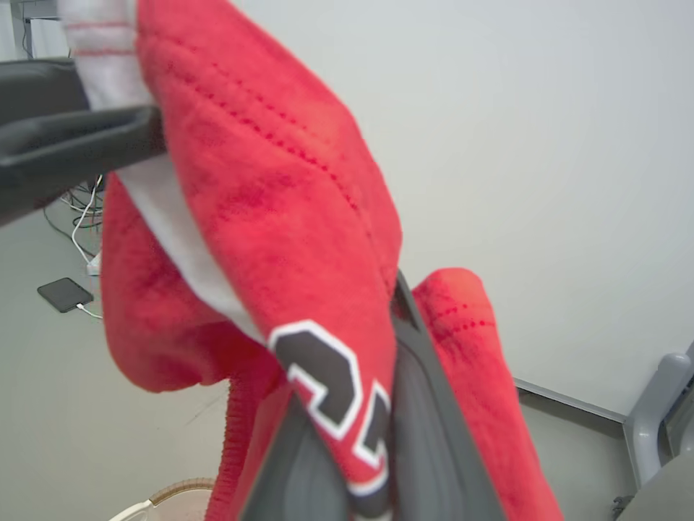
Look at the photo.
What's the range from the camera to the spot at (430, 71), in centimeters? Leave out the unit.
53
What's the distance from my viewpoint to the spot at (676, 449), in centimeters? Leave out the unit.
55
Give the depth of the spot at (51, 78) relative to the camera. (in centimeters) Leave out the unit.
9
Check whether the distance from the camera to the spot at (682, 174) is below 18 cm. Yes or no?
no
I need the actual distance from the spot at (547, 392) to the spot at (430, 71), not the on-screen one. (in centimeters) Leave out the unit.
62
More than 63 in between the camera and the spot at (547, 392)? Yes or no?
no
